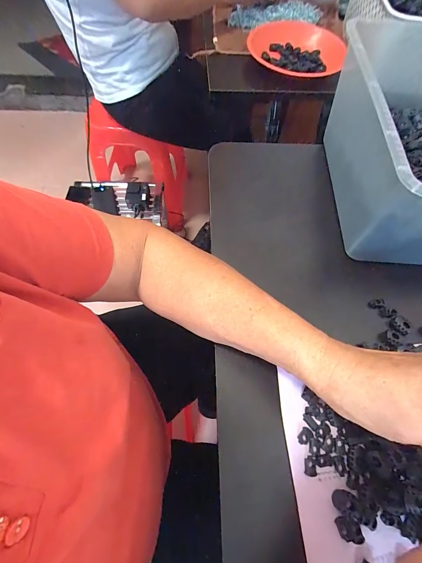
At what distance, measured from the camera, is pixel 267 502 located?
331 millimetres

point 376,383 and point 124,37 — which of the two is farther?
point 124,37

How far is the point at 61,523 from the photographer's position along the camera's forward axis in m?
0.17

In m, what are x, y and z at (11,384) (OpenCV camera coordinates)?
(-0.119, 0.061, 0.161)

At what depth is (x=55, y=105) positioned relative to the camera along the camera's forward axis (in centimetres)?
165.6

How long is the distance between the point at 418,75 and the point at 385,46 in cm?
9.5

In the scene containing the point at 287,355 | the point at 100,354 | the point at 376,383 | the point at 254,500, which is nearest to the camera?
the point at 376,383

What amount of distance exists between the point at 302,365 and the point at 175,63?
3.016 feet

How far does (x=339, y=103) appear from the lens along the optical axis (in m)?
0.39

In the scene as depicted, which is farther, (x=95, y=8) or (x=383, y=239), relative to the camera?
(x=95, y=8)

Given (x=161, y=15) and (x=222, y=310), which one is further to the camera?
(x=161, y=15)

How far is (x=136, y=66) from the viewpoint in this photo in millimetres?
767

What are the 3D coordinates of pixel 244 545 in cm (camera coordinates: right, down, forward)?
(3.9, 30.6, 31.3)

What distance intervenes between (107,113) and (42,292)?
861 mm

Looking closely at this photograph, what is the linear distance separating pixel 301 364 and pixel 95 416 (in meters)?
0.16

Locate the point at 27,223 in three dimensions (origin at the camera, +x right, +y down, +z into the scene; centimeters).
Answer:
(-13.1, -4.2, 19.2)

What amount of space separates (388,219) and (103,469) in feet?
1.10

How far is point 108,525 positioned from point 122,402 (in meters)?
0.08

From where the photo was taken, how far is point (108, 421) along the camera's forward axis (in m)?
0.22

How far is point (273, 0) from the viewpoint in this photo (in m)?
0.65

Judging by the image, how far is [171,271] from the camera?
27.1cm

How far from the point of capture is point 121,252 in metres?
0.27

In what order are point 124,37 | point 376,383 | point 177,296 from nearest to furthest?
point 376,383, point 177,296, point 124,37
